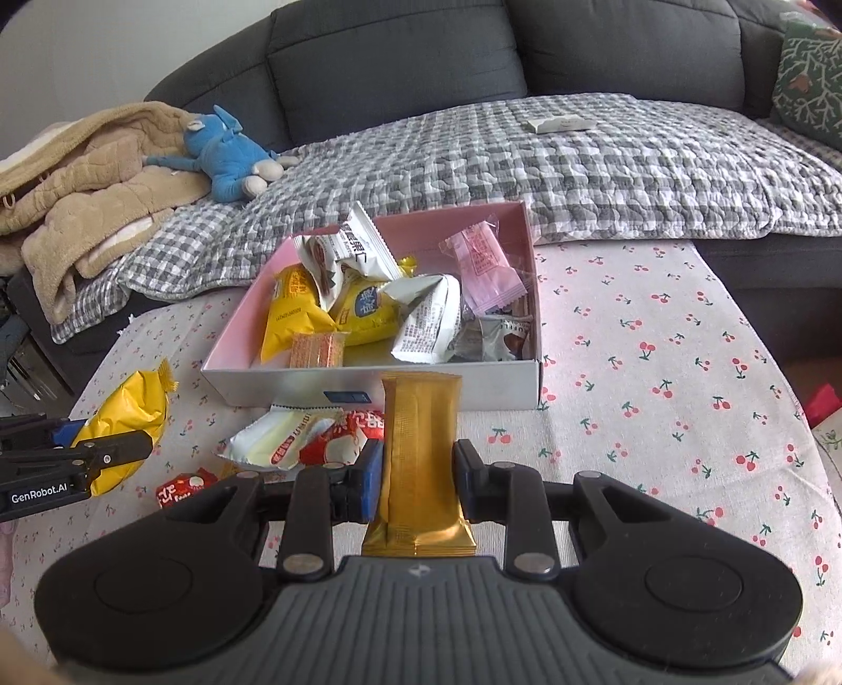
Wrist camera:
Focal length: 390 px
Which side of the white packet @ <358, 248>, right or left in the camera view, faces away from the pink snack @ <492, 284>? left
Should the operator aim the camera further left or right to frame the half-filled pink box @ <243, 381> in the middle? left
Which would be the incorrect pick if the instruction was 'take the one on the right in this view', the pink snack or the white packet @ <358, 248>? the white packet
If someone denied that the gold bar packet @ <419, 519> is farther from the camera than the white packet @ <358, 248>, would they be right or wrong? right
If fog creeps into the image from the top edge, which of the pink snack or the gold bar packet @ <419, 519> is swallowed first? the pink snack
